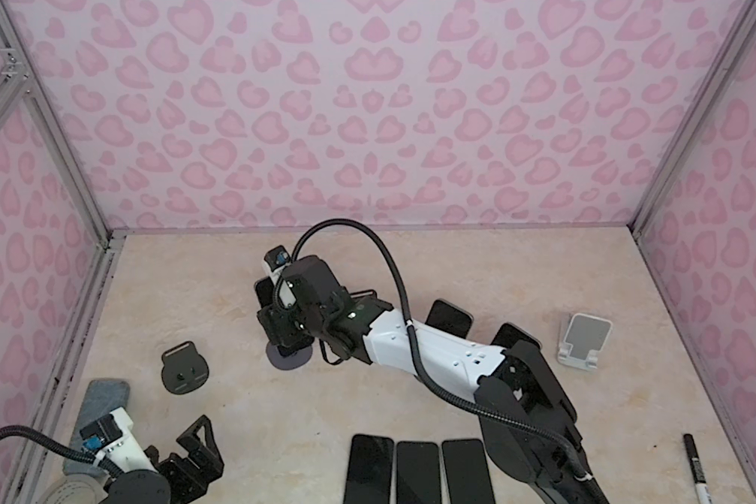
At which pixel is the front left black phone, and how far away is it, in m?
(418, 462), 0.890 m
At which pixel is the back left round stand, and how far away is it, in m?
(296, 359), 1.007 m
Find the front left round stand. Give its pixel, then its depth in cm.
(183, 371), 96.1 cm
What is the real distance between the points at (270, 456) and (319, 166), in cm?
57.0
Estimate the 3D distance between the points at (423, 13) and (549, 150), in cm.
39.0
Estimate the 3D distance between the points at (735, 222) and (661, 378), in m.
0.305
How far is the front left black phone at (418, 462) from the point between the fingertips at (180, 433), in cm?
37.6
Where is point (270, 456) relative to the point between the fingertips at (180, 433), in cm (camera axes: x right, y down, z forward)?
9.7, 8.4, 17.0
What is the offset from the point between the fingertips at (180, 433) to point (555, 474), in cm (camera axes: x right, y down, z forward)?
43.8, 0.3, -14.5
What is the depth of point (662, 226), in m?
1.207
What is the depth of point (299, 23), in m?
0.930
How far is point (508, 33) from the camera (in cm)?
94.3
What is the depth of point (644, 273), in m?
1.164
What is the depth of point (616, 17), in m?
0.921
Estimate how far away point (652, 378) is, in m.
1.004
